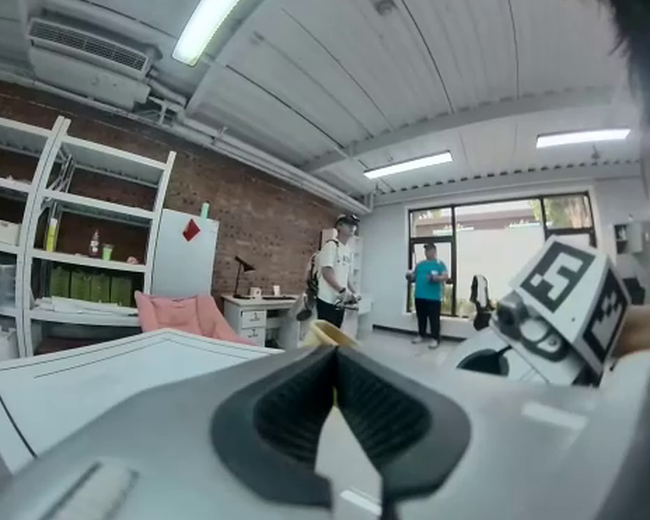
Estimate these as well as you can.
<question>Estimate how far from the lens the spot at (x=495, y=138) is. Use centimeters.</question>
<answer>approximately 213.7 centimeters</answer>
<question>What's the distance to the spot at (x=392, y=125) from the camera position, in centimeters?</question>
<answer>approximately 227.2 centimeters</answer>
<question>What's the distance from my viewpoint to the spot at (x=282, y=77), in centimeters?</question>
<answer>approximately 164.8 centimeters</answer>
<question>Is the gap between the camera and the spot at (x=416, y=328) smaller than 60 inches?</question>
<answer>no</answer>
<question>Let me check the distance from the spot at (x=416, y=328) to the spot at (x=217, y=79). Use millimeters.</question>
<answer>approximately 5036 millimeters</answer>
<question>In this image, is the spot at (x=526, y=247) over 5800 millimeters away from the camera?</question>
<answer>no</answer>
